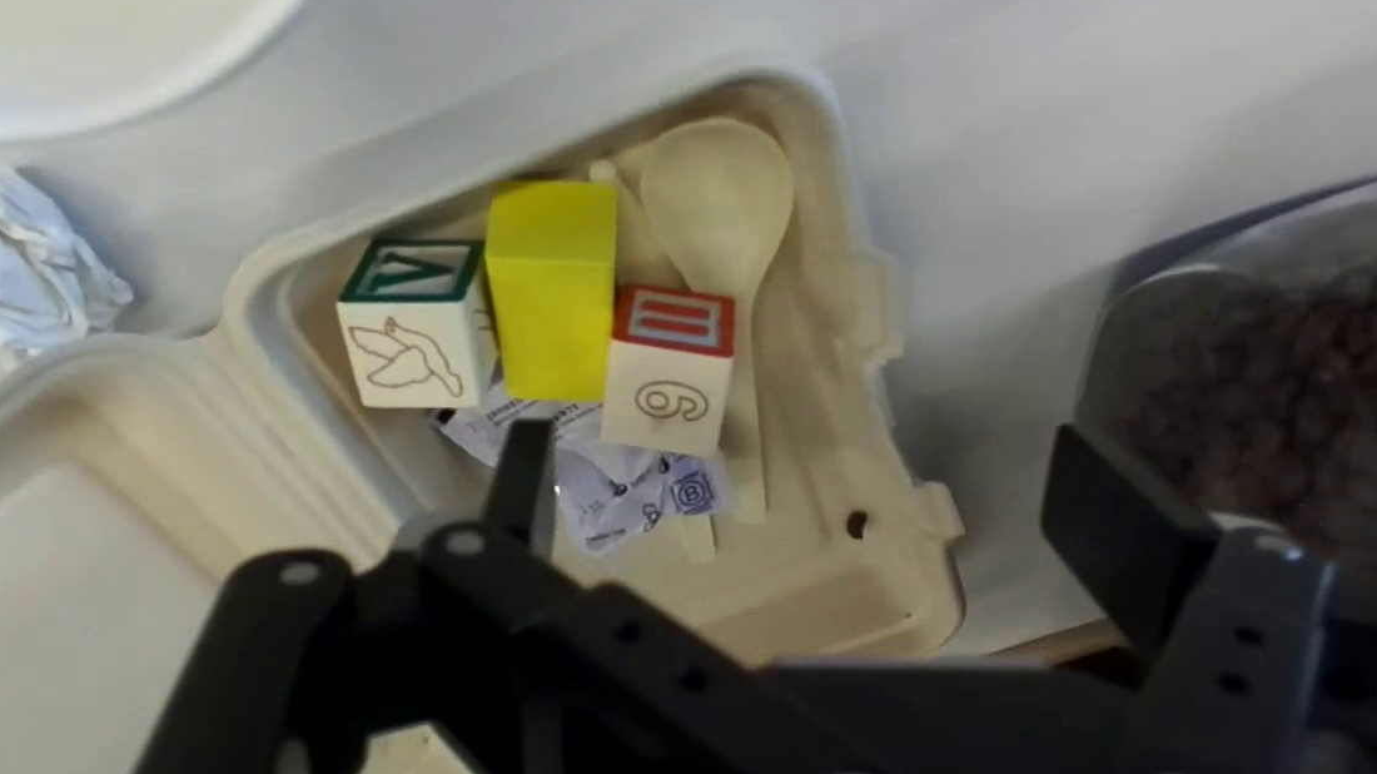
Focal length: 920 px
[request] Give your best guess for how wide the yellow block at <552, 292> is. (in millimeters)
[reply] Probably around 29 mm.
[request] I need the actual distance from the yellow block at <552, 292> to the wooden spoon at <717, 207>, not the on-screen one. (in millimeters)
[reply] Straight line: 46 mm.
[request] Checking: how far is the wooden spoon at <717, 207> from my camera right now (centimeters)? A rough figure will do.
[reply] The wooden spoon at <717, 207> sits about 22 cm away.
